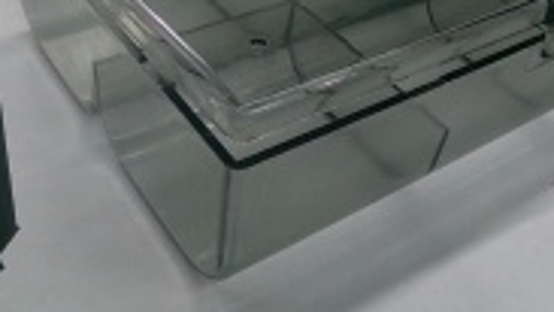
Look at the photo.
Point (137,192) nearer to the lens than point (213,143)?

Nope.

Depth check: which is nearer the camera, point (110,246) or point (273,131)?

Looking at point (110,246) and point (273,131), what sits nearer the lens is point (273,131).

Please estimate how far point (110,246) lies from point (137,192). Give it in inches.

The distance from point (110,246) to point (137,192) is 0.7 inches.

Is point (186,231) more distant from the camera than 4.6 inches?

Yep.

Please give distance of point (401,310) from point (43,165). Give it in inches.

The Euclidean distance from point (401,310) to point (43,165) measures 3.7 inches.

